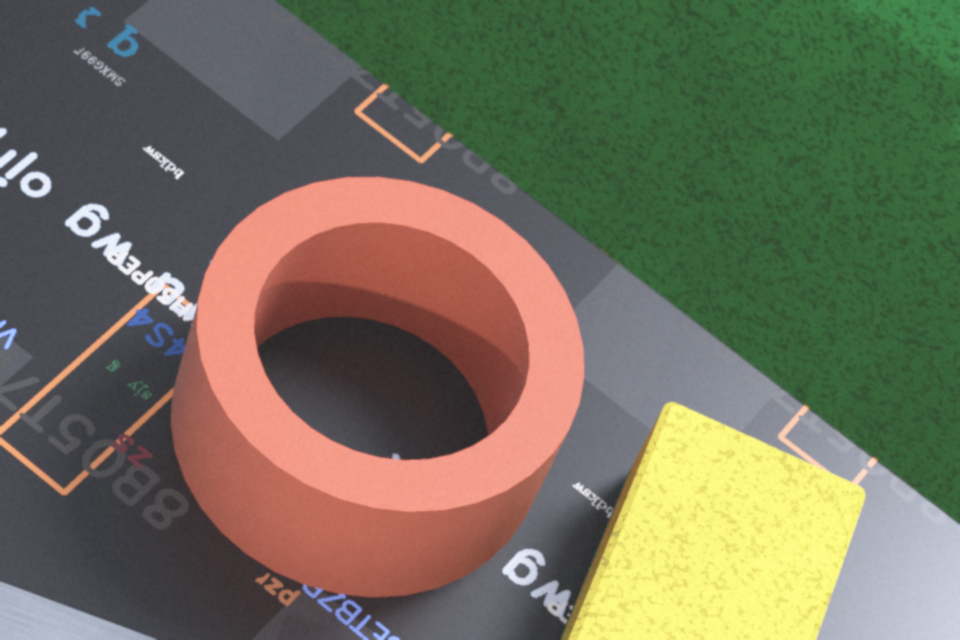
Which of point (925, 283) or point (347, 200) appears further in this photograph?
point (925, 283)

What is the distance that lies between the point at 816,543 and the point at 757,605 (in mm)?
28

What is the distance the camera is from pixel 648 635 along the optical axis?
77.3 centimetres

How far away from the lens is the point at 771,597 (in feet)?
2.585

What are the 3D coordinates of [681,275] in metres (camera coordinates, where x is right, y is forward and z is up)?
(0.084, 1.237, 0.019)

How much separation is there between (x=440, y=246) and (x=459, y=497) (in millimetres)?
83

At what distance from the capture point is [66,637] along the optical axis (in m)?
0.777

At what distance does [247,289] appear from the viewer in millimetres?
793

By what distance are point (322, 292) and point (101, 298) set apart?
0.206ft

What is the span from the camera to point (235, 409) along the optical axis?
77.2cm

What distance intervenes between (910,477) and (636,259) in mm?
147

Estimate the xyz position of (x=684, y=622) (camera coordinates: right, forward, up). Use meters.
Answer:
(0.054, 0.777, -0.080)

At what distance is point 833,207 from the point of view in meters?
1.153

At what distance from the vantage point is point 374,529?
2.541 feet

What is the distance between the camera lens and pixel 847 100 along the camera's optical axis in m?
1.112

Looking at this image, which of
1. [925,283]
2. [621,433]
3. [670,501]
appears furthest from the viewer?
[925,283]

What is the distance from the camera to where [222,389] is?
0.774 metres

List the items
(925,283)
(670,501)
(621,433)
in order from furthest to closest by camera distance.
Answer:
(925,283)
(621,433)
(670,501)

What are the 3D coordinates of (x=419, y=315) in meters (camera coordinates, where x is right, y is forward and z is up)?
(-0.017, 0.849, 0.001)

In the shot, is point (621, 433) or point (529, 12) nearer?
point (621, 433)

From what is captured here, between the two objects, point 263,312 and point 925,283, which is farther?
point 925,283

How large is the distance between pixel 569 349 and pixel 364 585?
0.085 metres
